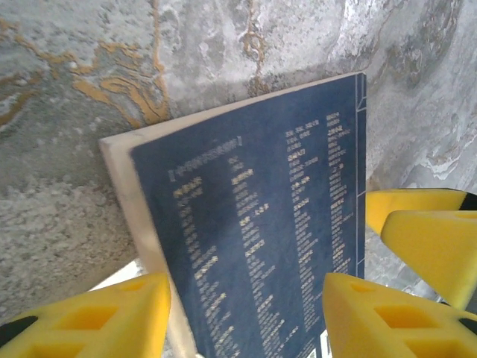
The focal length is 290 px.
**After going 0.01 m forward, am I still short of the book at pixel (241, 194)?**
Yes

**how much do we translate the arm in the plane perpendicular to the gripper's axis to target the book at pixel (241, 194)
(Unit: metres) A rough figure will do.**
Left 0.00 m; up 0.02 m

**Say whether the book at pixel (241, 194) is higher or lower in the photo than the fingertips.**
Higher

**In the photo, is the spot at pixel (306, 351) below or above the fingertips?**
Below

